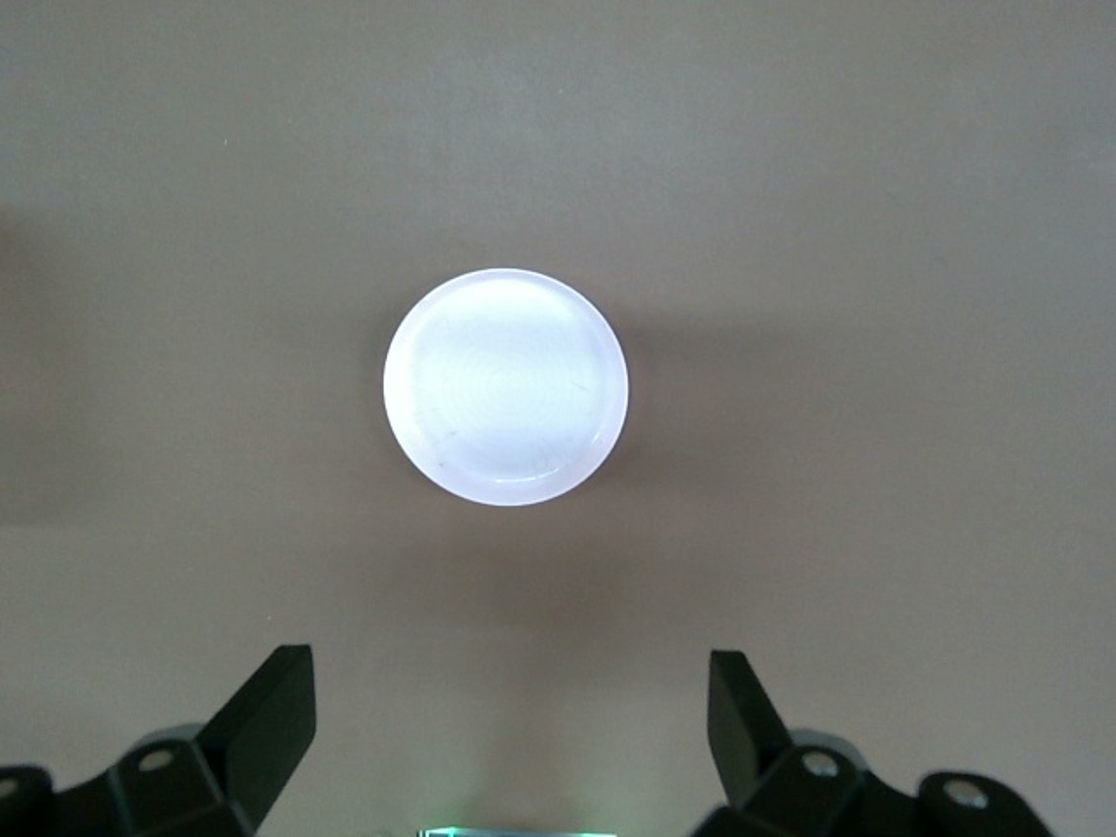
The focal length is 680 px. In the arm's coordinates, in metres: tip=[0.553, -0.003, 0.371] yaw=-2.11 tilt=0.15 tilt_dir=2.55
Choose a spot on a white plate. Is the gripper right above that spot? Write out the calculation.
White plate: at (506, 374)
Spot straight below the gripper: (546, 373)
Error right in the picture ≈ -0.031 m
Error up in the picture ≈ 0.000 m
Picture right, in the arm's axes = (cos(yaw), sin(yaw)) = (cos(-2.11), sin(-2.11)) = (-0.513, -0.858)
Picture up, in the arm's axes = (-sin(yaw), cos(yaw)) = (0.858, -0.513)
Move = error right × picture right + error up × picture up = -0.031 × (-0.513, -0.858) + 0.000 × (0.858, -0.513) = (0.016, 0.027) m
Target = tip + move = (0.553, -0.003) + (0.016, 0.027) = (0.569, 0.024) m
Distance to move = √(0.016² + 0.027²) = 0.031 m
Lined up (within 0.02 m)? 0.031 ≥ 0.02, so no
